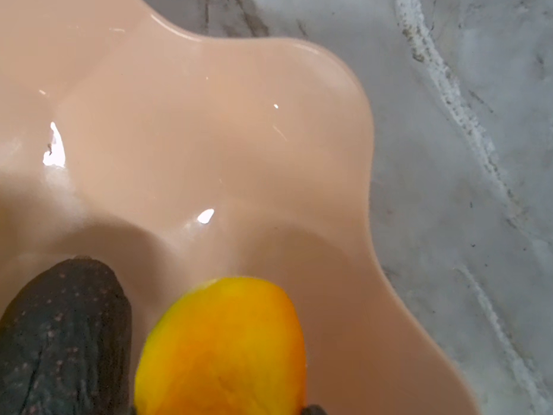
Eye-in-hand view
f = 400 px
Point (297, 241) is 1.5 in above the table.
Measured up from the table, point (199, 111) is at 1.6 in.
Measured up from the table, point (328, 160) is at 2.2 in.
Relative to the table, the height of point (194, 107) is 1.6 in.
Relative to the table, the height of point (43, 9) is 2.1 in.
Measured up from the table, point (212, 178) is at 1.1 in.
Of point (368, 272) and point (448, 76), point (368, 272) is higher.
